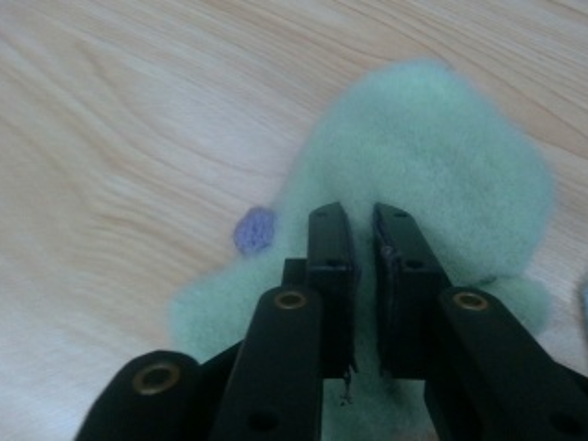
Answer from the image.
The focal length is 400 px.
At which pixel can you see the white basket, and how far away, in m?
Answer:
No white basket in view.
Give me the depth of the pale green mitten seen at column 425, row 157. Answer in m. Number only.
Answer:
0.105
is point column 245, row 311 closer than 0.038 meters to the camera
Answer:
No.
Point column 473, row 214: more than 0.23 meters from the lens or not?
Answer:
No.
